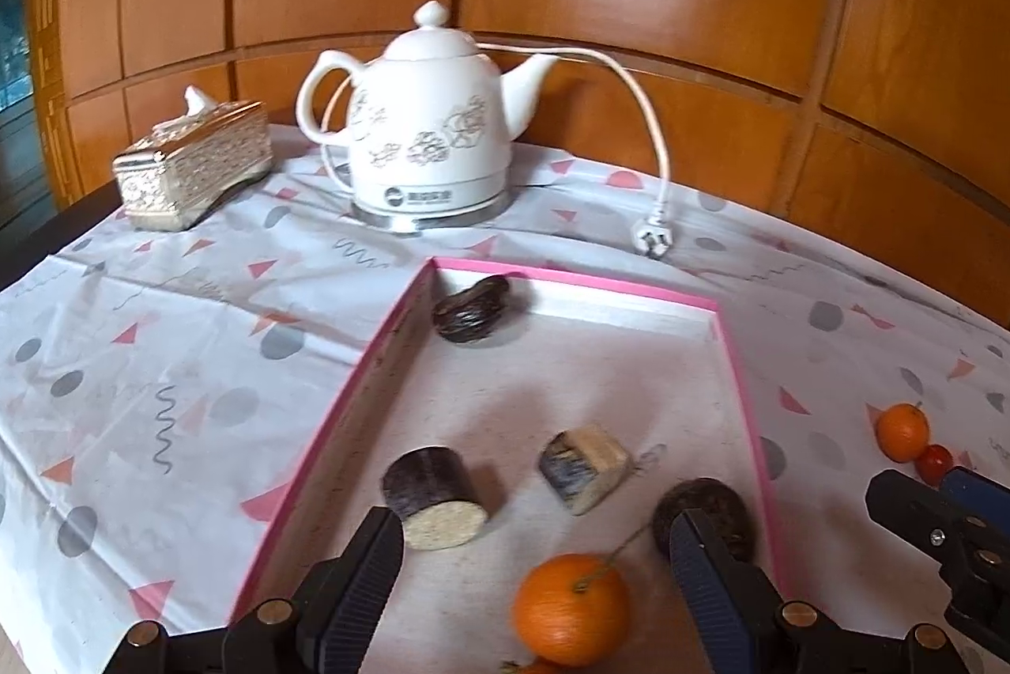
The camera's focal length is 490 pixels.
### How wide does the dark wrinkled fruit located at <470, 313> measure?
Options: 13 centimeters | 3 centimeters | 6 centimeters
3 centimeters

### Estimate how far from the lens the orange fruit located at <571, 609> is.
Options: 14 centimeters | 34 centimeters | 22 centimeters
14 centimeters

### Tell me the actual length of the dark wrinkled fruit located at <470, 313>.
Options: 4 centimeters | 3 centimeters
4 centimeters

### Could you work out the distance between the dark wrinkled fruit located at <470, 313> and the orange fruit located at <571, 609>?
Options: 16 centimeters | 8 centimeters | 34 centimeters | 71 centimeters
16 centimeters

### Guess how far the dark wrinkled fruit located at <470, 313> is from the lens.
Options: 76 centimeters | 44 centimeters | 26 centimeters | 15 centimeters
26 centimeters

